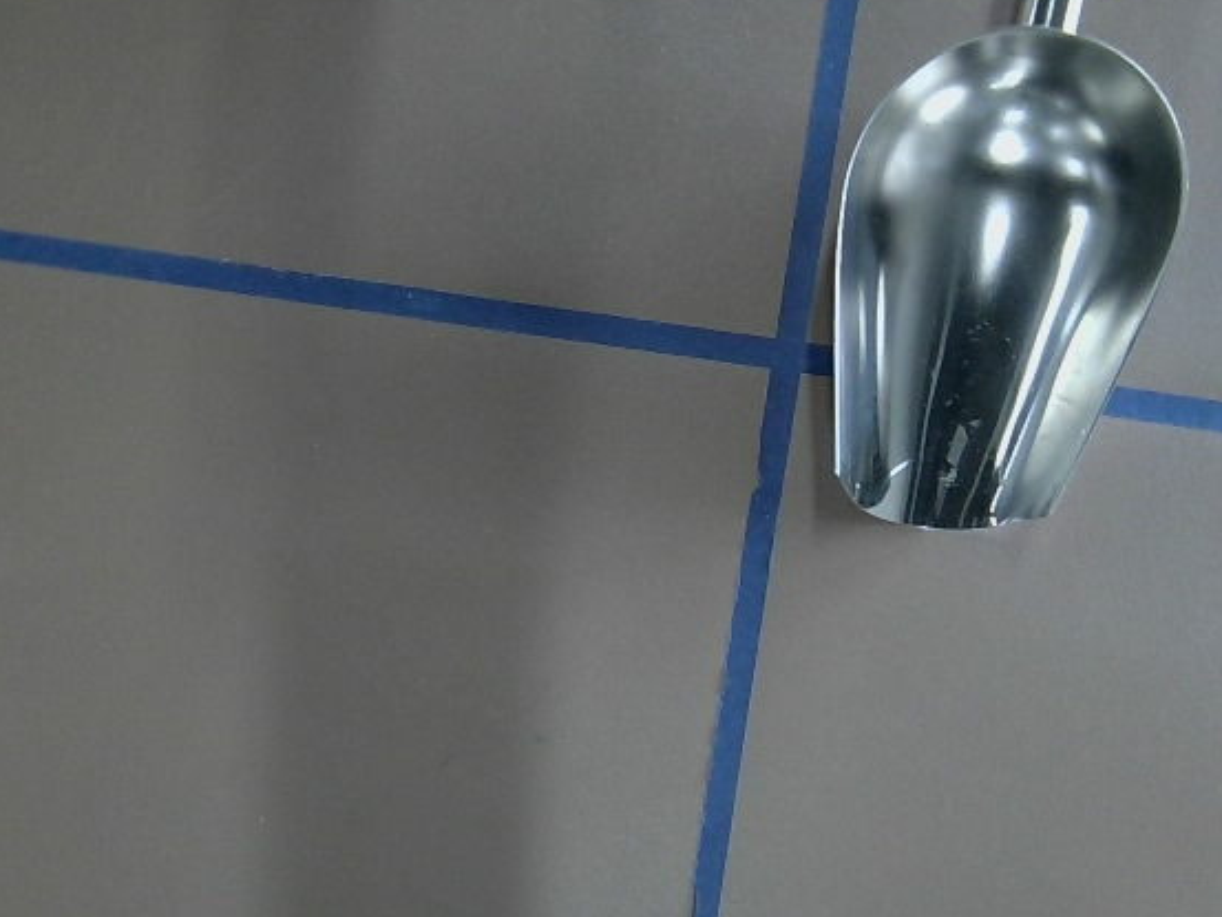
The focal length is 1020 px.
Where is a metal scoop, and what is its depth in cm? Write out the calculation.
Pixel: (1015, 177)
Opposite edges: (844, 194), (1149, 300)
Size in the image = sqrt((1149 - 844)^2 + (300 - 194)^2) = 323 px
Real size: about 9.4 cm
Distance = focal length * real size / size in the image = 1020 * 9.4 / 323 = 29.7 cm
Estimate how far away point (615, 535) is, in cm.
33.8
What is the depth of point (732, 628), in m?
0.34
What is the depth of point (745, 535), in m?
0.34
